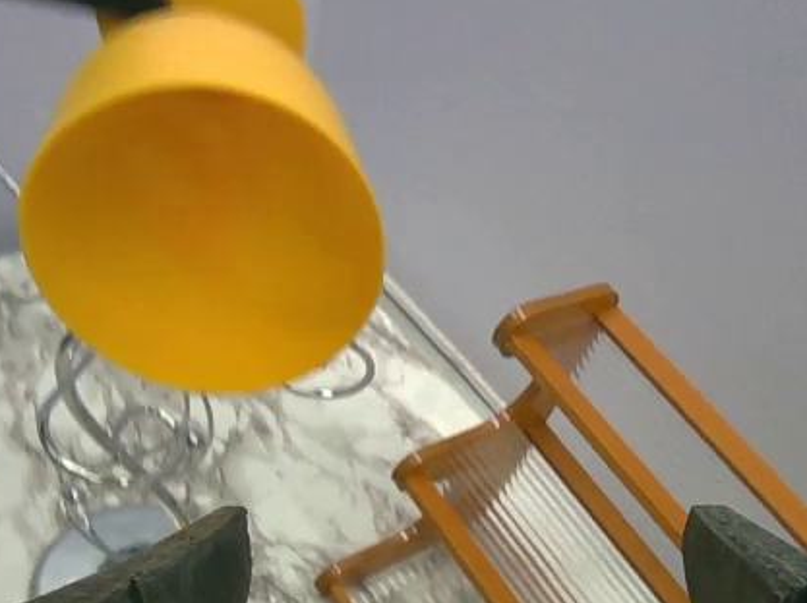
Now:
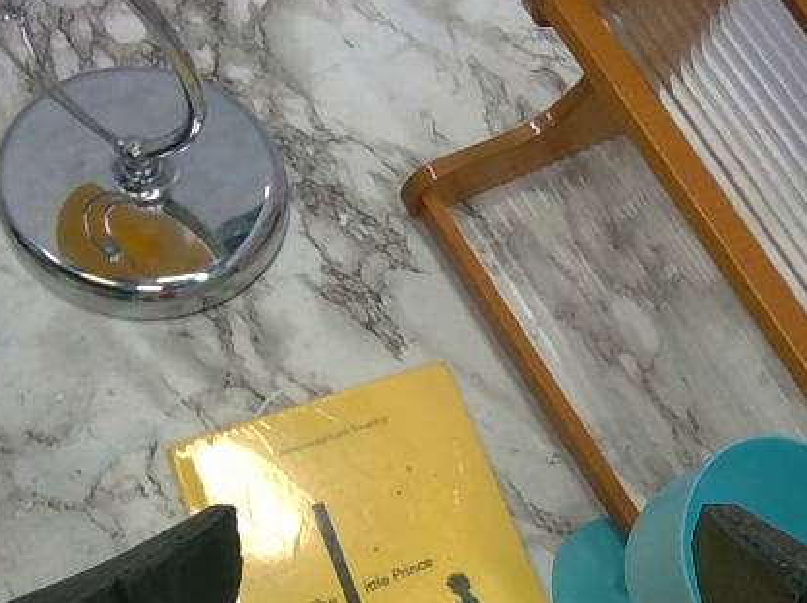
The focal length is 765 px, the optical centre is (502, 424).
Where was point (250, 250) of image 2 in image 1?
out of view
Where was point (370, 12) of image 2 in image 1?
[295, 453]
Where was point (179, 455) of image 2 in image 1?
out of view
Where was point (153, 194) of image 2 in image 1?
hidden
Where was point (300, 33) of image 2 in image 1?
[246, 470]
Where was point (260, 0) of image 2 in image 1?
[220, 450]
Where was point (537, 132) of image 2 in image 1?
[406, 539]
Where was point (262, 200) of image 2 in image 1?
hidden
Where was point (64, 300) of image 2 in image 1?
out of view
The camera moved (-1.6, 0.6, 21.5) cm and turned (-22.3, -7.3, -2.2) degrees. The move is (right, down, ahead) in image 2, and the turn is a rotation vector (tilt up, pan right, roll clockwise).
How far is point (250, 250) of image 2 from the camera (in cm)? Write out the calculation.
In image 1: out of view, so can't triangulate
Depth by eye ≈ 40.6 cm
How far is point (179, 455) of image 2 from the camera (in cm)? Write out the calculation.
In image 1: out of view, so can't triangulate
Depth by eye ≈ 36.9 cm
